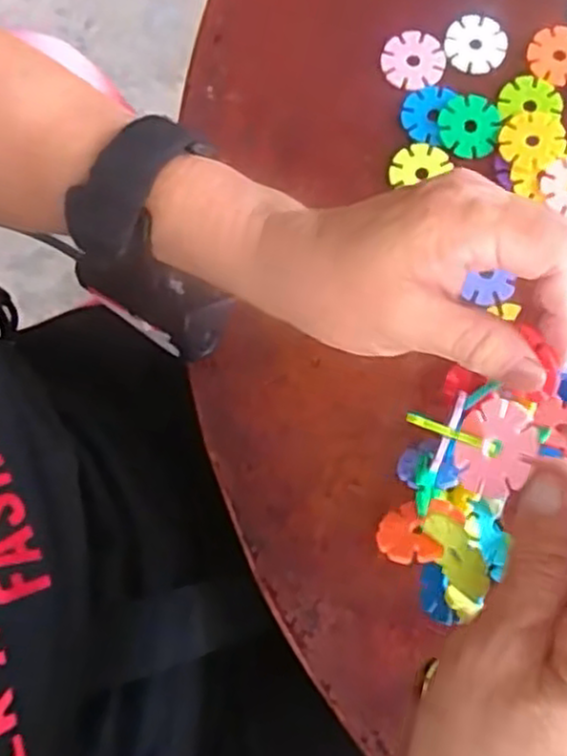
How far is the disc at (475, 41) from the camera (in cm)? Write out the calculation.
Edges: (443, 43), (508, 43)
Actual size ≈ 3.4 cm
Size in the image = 508 - 443 = 65 px
Focal length ≈ 720 px
Depth = focal length * actual size / size in the image = 720 * 3.4 / 65 = 37.7 cm
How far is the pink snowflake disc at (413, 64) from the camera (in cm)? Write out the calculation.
Edges: (380, 60), (446, 60)
Actual size ≈ 3.4 cm
Size in the image = 446 - 380 = 66 px
Depth = focal length * actual size / size in the image = 720 * 3.4 / 66 = 37.1 cm
